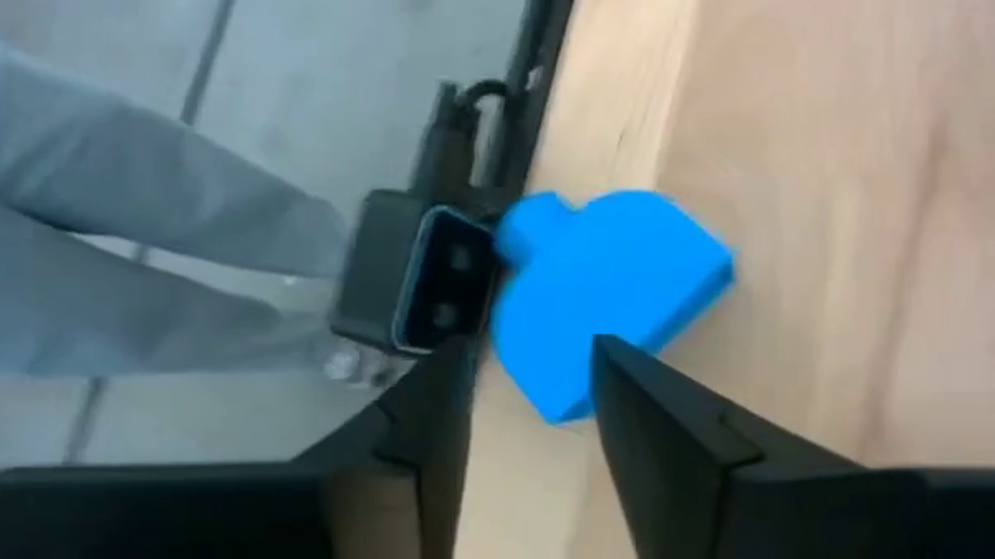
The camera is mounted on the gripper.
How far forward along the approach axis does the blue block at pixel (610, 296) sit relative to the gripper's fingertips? It's 2.6 centimetres.
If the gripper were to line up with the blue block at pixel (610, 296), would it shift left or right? The answer is right.
